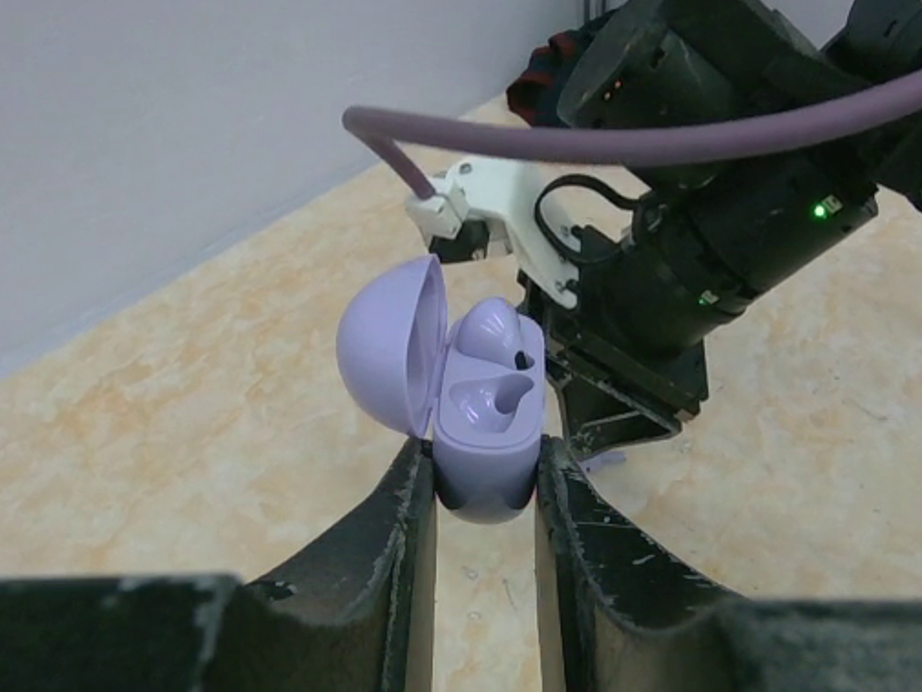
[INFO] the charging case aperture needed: 45 mm
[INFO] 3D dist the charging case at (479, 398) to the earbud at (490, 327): 16 mm
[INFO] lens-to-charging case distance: 134 mm
